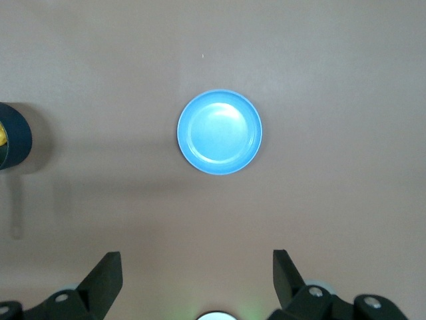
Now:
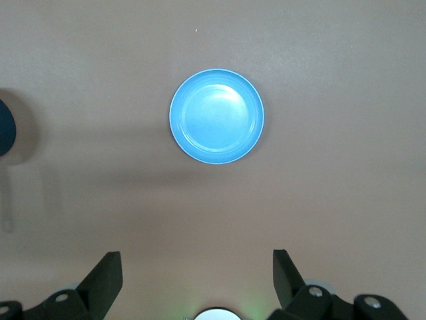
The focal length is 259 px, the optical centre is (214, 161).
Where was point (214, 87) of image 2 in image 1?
[218, 105]
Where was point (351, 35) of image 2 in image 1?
[337, 63]
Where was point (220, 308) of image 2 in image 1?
[219, 311]
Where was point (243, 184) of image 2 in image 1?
[243, 193]
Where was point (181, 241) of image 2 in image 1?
[184, 247]
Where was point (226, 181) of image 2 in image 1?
[227, 190]
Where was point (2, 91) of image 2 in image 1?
[22, 105]
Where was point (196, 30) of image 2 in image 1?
[203, 55]
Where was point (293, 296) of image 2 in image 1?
on the gripper
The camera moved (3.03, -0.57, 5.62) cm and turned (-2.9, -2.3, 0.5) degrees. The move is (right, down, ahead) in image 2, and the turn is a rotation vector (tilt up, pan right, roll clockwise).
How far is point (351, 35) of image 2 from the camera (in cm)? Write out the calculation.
Match in image 1: (337, 63)
Lens distortion: small
Corrected for the turn = (337, 63) rotated by (2.9, 2.3, -0.5) degrees = (352, 44)
Parallax in y = 44 - 35 = 9 px, too small to triangulate
Depth by eye ≈ 49.8 cm
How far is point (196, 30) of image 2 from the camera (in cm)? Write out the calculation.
Match in image 1: (203, 55)
Lens distortion: small
Corrected for the turn = (203, 55) rotated by (2.9, 2.3, -0.5) degrees = (212, 40)
Parallax in x = 212 - 196 = 16 px
Pixels from centre = 212 - 214 = -2 px
Depth = (focal length · move right - pixels from centre · move ahead) / parallax = (259 · 3.03 - (-2) · 5.62) / 16 = (784.77 - (-11.24)) / 16 = 796.01 / 16 = 49.8 cm
